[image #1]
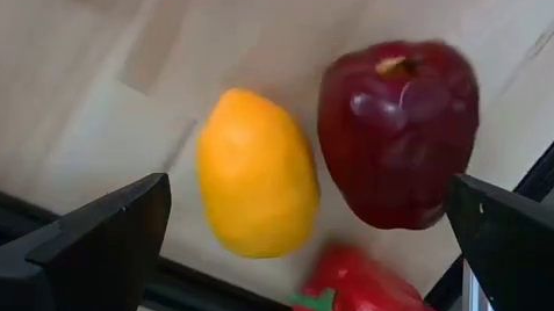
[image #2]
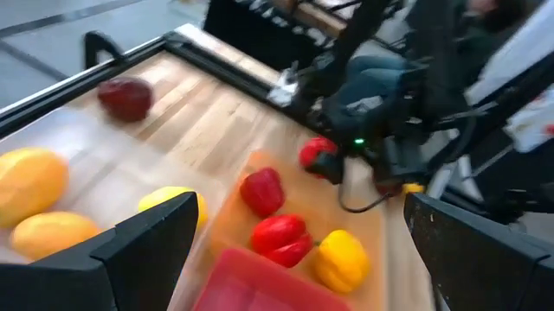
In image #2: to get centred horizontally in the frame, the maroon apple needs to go right.
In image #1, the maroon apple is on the right.
